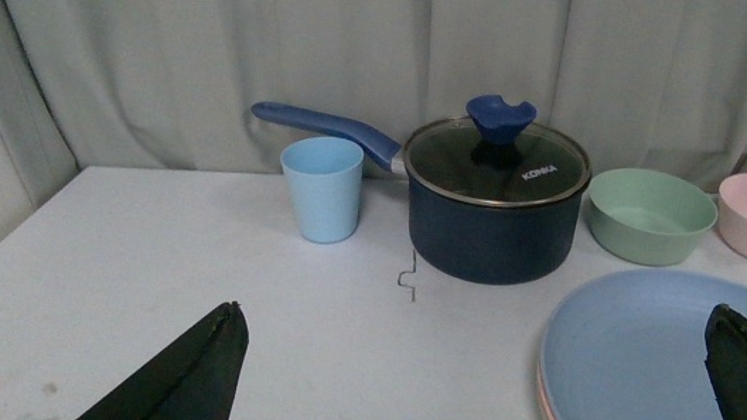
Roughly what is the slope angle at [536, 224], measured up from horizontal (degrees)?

84°

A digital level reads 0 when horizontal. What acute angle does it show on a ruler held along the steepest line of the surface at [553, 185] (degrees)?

15°

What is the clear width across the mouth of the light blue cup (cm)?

7 cm

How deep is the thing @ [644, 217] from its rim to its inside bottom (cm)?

4 cm

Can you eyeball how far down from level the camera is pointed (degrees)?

33°

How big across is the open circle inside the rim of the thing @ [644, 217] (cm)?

11 cm

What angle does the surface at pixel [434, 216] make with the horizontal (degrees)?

83°

